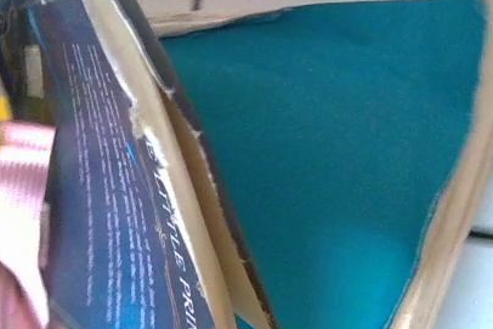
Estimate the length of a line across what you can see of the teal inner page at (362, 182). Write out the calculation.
Actual size ≈ 10.5 cm
Opposite edges: (319, 4), (394, 312)
Size in the image = √((394 − 319)² + (312 − 4)²) = 317 px
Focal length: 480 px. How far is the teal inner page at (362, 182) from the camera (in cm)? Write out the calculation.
Depth = focal length × actual size / size in the image = 480 × 10.5 / 317 = 15.9 cm
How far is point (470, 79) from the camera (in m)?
0.138
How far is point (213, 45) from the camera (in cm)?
19.0
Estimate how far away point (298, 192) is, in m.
0.165
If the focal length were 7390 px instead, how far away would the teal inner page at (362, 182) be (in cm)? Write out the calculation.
Depth = focal length × actual size / size in the image = 7390 × 10.5 / 317 = 244.8 cm
